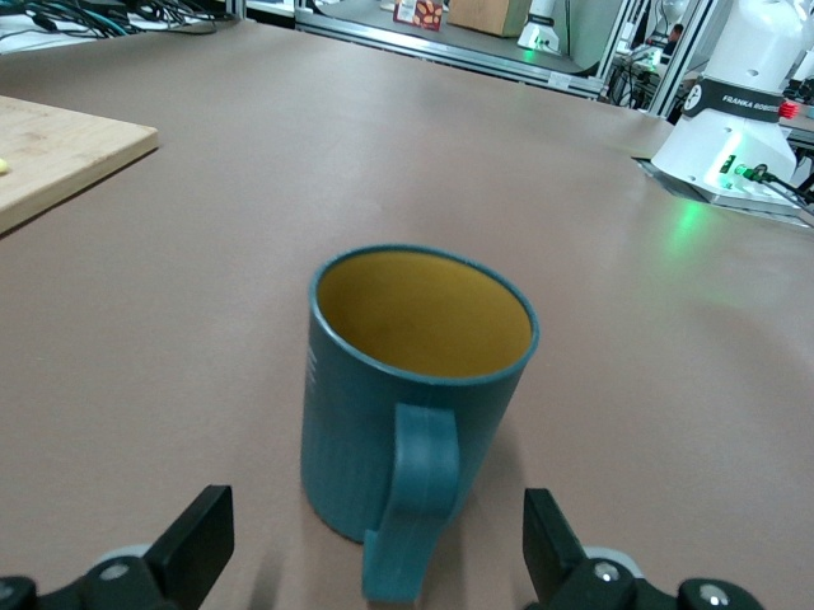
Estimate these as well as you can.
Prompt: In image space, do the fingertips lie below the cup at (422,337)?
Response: Yes.

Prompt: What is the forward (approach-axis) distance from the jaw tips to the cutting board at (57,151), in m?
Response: Roughly 0.244 meters.

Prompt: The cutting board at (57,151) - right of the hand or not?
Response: No.

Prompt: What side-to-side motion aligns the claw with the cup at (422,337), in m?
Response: Right 0.015 meters.

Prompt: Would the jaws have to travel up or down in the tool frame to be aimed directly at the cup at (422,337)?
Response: Up.

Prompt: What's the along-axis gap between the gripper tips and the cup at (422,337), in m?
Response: Roughly 0.055 meters.

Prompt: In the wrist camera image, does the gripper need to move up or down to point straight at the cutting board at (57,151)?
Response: Up.

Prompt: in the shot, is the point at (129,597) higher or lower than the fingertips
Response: Lower.

